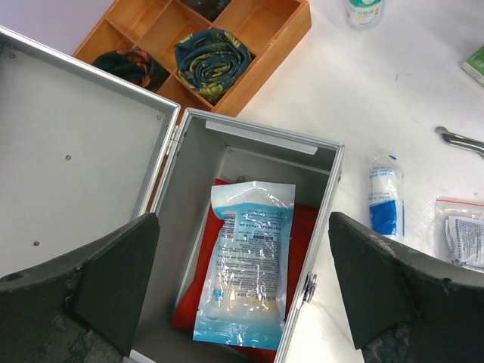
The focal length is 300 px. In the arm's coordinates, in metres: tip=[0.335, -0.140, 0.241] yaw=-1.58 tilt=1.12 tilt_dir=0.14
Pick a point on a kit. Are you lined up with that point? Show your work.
Kit: pixel (260, 141)
Going straight down, the gripper lands at: (295, 233)
Error right in the picture ≈ -0.019 m
Error up in the picture ≈ 0.084 m
Picture right, in the arm's axes = (cos(yaw), sin(yaw)) = (cos(-1.58), sin(-1.58)) = (-0.009, -1.000)
Picture up, in the arm's axes = (-sin(yaw), cos(yaw)) = (1.000, -0.009)
Move = error right * picture right + error up * picture up = -0.019 * (-0.009, -1.000) + 0.084 * (1.000, -0.009) = (0.084, 0.018) m
New position = tip + move = (0.335, -0.140) + (0.084, 0.018) = (0.419, -0.122) m
Length of the move = sqrt(0.084^2 + 0.018^2) = 0.086 m
Lined up (within 0.02 m)? 0.086 >= 0.02, so no
